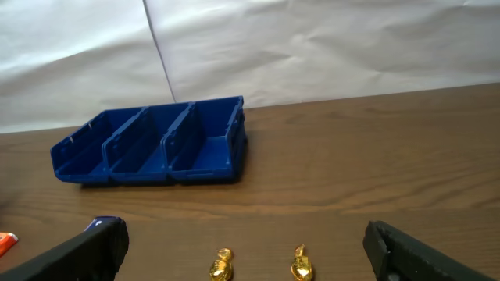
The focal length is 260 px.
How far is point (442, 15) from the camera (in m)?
0.479
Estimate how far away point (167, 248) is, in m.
0.303
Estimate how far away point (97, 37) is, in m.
0.568
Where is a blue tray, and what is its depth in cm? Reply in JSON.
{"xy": [202, 173], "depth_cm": 36.7}
